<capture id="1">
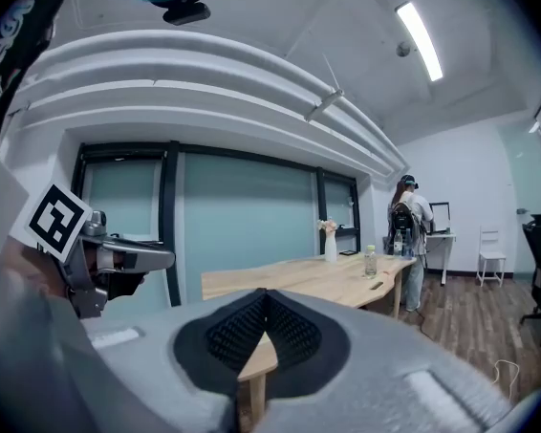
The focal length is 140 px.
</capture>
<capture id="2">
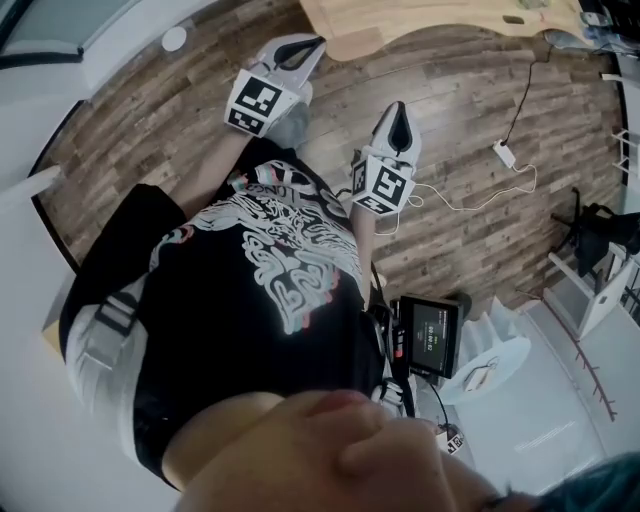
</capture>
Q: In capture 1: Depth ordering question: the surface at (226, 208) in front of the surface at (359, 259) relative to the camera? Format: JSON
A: {"value": false}
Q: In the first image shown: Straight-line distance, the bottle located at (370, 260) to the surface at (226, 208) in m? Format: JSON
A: {"value_m": 1.21}
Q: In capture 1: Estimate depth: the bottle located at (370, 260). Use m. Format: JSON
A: {"value_m": 0.67}
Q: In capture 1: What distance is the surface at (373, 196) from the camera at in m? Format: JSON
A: {"value_m": 2.14}
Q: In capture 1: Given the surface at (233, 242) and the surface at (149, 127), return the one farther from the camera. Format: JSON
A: {"value": "surface at (233, 242)"}
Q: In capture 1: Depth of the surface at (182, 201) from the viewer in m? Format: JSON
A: {"value_m": 1.16}
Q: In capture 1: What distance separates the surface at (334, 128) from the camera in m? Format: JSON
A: {"value_m": 1.36}
